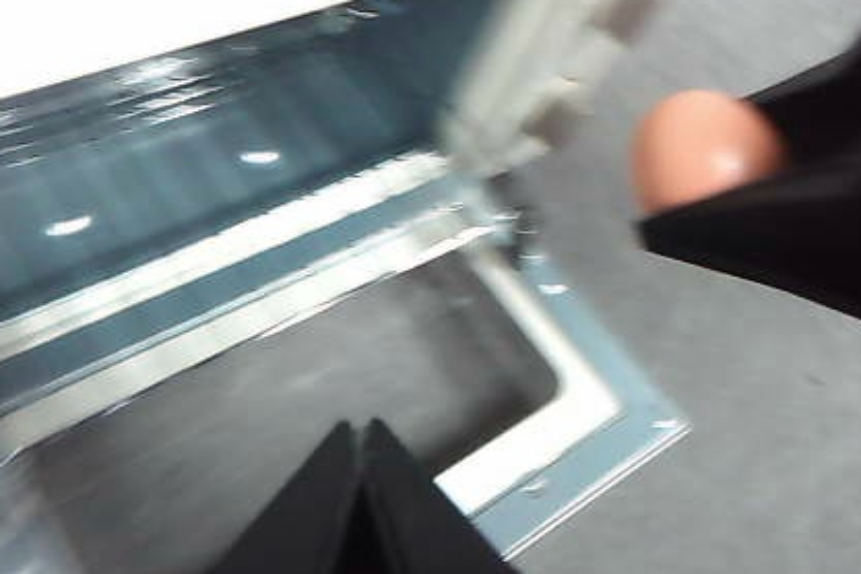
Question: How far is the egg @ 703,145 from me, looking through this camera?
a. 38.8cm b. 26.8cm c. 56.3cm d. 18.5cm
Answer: b

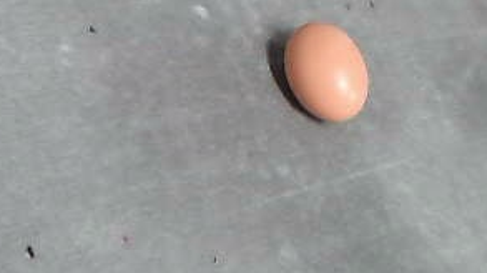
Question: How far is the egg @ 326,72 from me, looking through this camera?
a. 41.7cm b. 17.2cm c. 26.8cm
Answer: a

